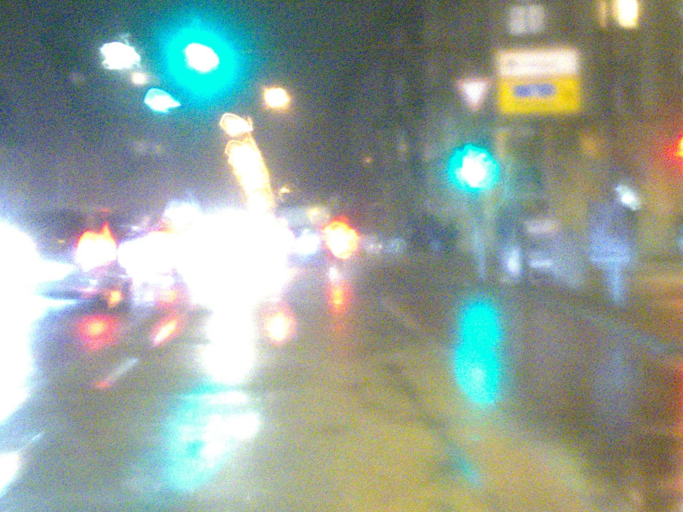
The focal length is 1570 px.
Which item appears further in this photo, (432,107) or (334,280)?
(334,280)

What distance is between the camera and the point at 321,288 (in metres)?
39.0

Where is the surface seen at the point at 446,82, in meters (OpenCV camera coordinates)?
(2.39, -3.92, 35.73)

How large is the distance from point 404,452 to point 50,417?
10.9ft

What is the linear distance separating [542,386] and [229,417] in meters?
18.0

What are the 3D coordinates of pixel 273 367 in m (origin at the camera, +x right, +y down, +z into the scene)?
(-0.68, 1.11, 15.68)

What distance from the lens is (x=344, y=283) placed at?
3898cm

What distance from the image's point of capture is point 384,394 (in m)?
13.6

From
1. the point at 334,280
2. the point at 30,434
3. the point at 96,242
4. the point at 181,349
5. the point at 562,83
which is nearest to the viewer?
the point at 30,434

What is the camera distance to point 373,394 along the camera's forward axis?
13.7 meters

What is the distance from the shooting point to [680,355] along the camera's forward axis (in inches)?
653

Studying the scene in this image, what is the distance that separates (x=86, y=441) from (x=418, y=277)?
19.1 meters

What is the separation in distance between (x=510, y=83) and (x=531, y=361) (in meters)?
5.18

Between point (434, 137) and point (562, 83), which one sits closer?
point (562, 83)

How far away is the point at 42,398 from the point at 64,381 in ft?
4.26

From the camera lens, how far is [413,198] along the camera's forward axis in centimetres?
3597

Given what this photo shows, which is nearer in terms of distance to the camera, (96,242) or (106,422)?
(106,422)

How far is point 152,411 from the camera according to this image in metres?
12.4

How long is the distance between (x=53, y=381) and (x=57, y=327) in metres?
12.9

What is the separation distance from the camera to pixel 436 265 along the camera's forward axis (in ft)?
118

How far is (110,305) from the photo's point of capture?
27.4 m

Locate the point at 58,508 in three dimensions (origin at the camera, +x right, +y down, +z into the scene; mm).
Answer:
(-1469, 1304, 8187)

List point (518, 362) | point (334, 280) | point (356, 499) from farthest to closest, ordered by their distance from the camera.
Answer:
point (334, 280) > point (518, 362) > point (356, 499)
